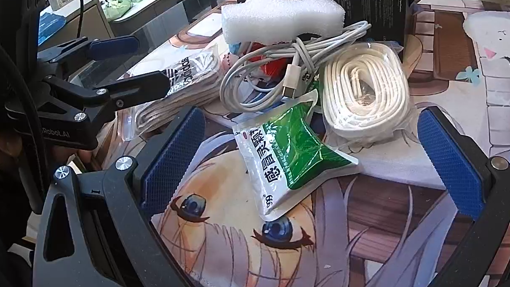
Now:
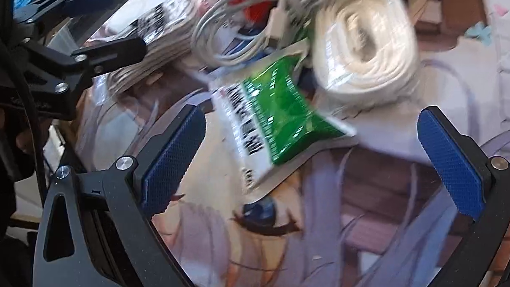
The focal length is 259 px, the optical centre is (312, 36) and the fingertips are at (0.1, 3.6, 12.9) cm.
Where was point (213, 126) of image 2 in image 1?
[237, 161]
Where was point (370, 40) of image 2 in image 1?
[370, 87]
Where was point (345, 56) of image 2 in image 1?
[349, 101]
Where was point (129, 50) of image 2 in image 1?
[150, 85]
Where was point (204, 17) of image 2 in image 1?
[229, 71]
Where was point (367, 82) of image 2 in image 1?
[367, 121]
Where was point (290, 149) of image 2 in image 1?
[304, 176]
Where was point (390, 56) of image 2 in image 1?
[387, 98]
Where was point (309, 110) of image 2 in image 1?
[319, 144]
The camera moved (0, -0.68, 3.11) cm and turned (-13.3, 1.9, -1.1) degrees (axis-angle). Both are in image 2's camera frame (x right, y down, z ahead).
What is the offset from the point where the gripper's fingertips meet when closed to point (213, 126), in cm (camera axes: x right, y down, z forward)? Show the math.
Match in image 1: (237, 161)
Lens distortion: too large to triangulate
Depth ≈ 13.7 cm
Right of the camera ≈ -5.8 cm
Down from the camera ≈ 5.2 cm
From the fingertips = (right, down, depth) − fingertips = (-5.8, 5.2, 13.7) − (0.1, 3.6, 12.9) = (-5.9, 1.6, 0.8) cm
Between the fingers? no
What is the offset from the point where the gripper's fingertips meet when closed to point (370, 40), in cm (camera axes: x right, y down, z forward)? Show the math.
Match in image 1: (370, 87)
Lens distortion: too large to triangulate
Depth ≈ 14.2 cm
Right of the camera = (x − centre x) × depth / focal length = (370 − 312) × 14.2 / 259 = 3.2 cm
Down from the camera = (y − centre y) × depth / focal length = (40 − 36) × 14.2 / 259 = 0.2 cm
From the fingertips = (right, down, depth) − fingertips = (3.2, 0.2, 14.2) − (0.1, 3.6, 12.9) = (3.1, -3.4, 1.3) cm
Between the fingers? no
